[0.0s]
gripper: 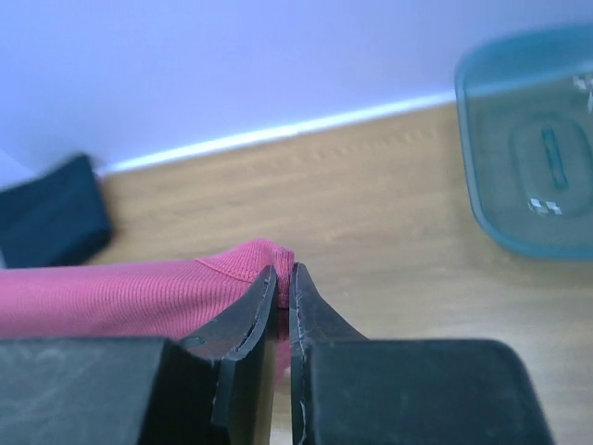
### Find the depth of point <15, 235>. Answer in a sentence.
The camera sees point <15, 235> at a depth of 72.5 cm.

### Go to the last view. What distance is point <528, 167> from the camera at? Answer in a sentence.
From where the picture was taken, point <528, 167> is about 52.3 cm away.

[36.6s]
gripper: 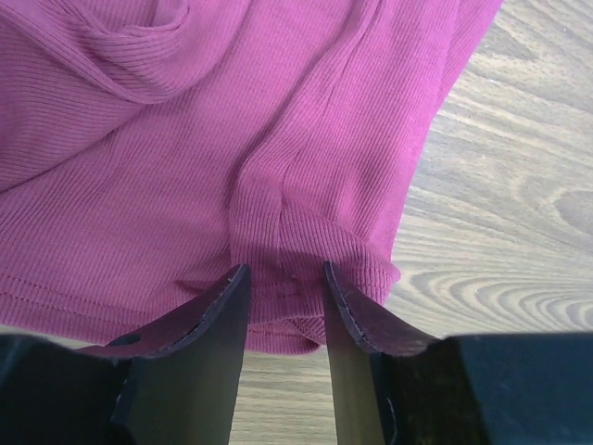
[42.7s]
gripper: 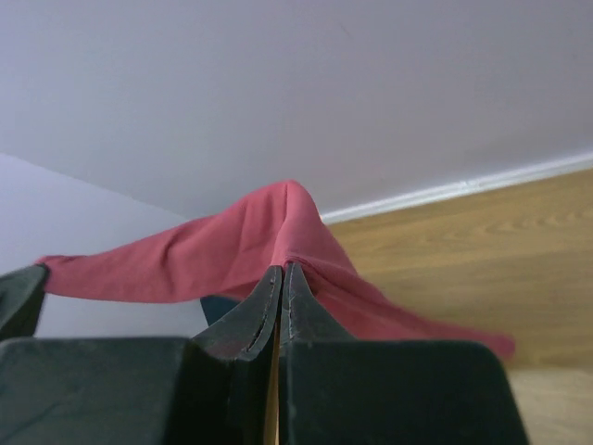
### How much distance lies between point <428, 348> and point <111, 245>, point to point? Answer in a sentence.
Taking depth into account, point <428, 348> and point <111, 245> are 85.2 cm apart.

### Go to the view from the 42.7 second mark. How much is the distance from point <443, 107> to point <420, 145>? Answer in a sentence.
Point <443, 107> and point <420, 145> sit about 8.0 cm from each other.

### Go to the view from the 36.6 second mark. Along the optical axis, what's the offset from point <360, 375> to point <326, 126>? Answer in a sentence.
The depth gap between point <360, 375> and the farther point <326, 126> is 9.9 cm.

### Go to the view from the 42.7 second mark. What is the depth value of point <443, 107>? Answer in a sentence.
The camera depth at point <443, 107> is 41.9 cm.

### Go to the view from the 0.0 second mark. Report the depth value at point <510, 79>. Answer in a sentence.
Seen from the camera, point <510, 79> lies at a depth of 57.8 cm.

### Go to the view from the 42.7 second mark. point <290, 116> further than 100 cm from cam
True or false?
false

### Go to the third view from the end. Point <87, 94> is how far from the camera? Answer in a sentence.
From the lens, point <87, 94> is about 65.2 cm away.

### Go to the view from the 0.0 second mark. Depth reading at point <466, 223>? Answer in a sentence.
As far as I can tell, point <466, 223> is 51.6 cm from the camera.

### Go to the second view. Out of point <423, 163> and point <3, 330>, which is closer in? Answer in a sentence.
Of point <3, 330> and point <423, 163>, the one nearer the lens is point <3, 330>.

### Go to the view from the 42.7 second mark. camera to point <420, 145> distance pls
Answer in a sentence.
The distance from the camera to point <420, 145> is 49.4 cm.

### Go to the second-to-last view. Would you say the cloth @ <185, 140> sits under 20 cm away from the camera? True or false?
true

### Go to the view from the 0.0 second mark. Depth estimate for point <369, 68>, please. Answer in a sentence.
In camera coordinates, point <369, 68> has a depth of 59.5 cm.

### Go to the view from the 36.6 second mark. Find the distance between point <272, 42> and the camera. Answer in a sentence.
Along the camera's viewing axis, point <272, 42> is 15.4 cm out.

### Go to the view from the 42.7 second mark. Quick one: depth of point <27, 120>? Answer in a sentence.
Looking through the camera, point <27, 120> is about 56.5 cm away.

